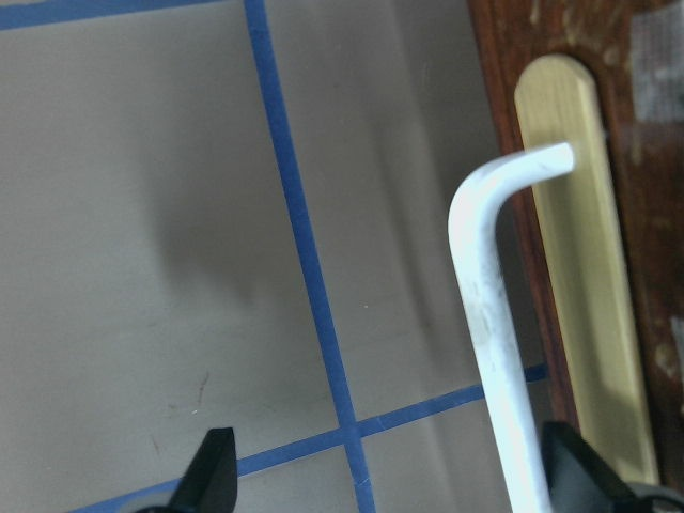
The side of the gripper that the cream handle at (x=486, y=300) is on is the right.
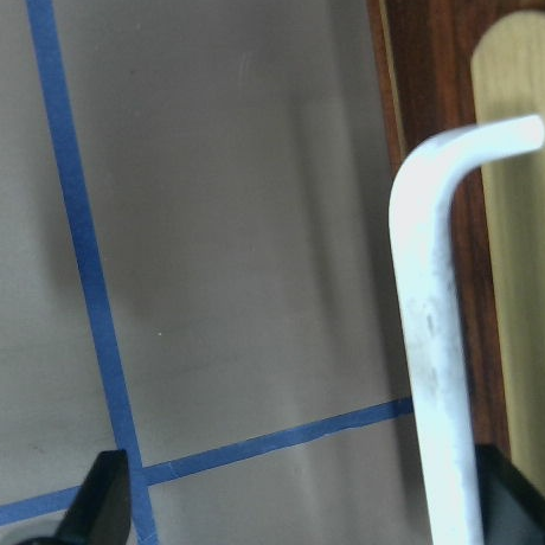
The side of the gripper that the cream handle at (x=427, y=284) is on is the right.
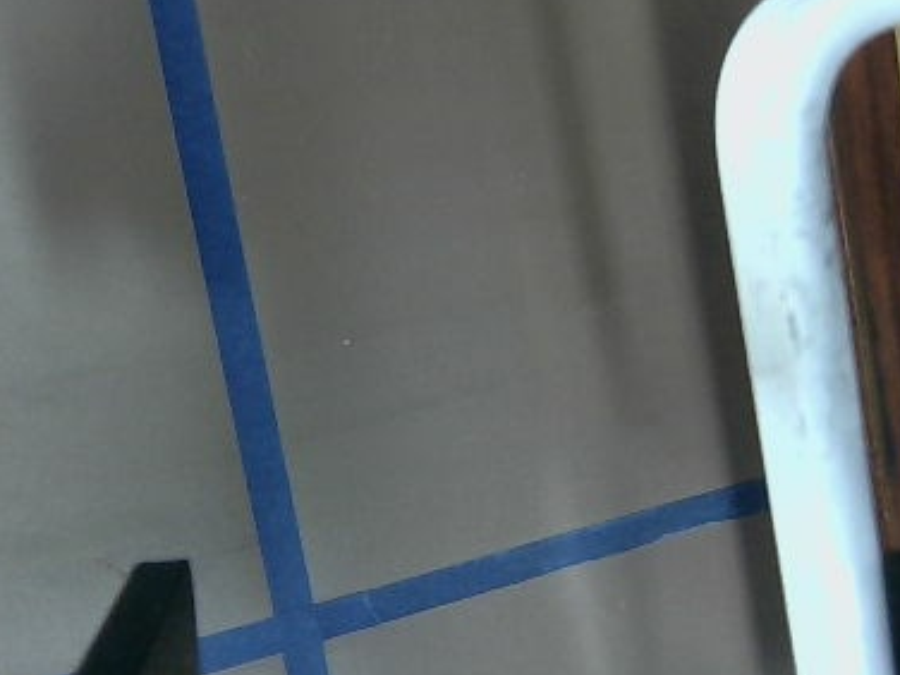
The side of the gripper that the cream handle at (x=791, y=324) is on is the right.
